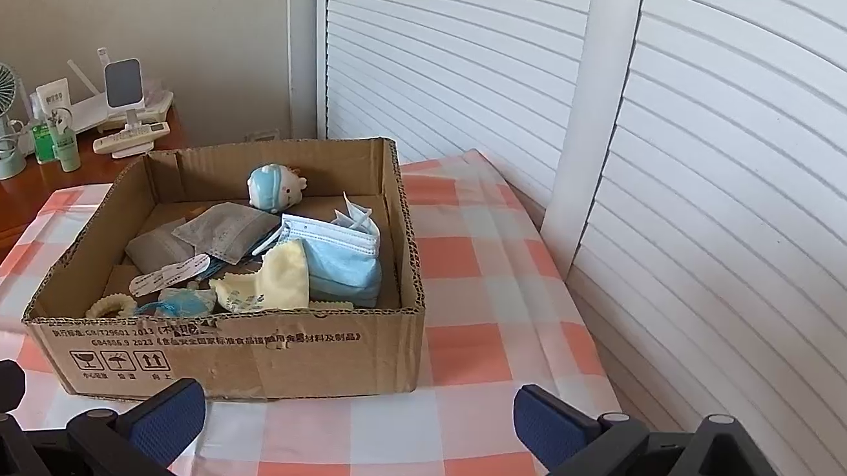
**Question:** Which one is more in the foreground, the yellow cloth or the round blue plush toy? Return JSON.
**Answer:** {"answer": "yellow cloth"}

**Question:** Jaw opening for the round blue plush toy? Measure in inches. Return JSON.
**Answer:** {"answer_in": 2.1}

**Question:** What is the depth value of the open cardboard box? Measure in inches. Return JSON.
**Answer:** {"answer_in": 10.7}

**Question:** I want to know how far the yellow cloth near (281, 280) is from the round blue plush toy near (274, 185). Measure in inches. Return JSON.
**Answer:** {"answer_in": 5.2}

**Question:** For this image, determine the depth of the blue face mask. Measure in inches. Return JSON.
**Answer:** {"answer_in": 13.4}

